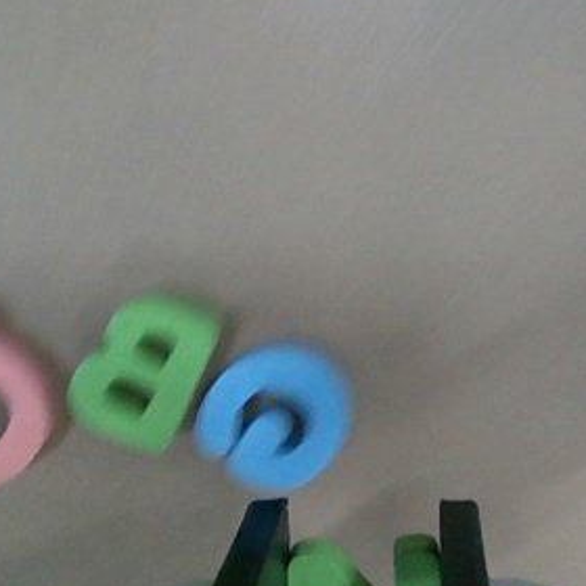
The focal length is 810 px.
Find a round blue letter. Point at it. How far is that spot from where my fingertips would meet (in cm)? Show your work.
Where the fingertips would meet: pixel (361, 543), depth ≈ 16.4 cm
Round blue letter: pixel (273, 417), depth ≈ 18.0 cm
Ahead = object depth − fingertip depth = 18.0 − 16.4 = 1.6 cm
Right of the fingertips ≈ -2.1 cm
Down from the fingertips ≈ -2.2 cm
Straight-line distance = √(ahead² + right² + down²) = √(1.6² + (-2.1)² + (-2.2)²) = 3.4 cm
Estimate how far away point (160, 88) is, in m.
0.17
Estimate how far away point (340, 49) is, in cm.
17.7
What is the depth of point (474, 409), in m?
0.19
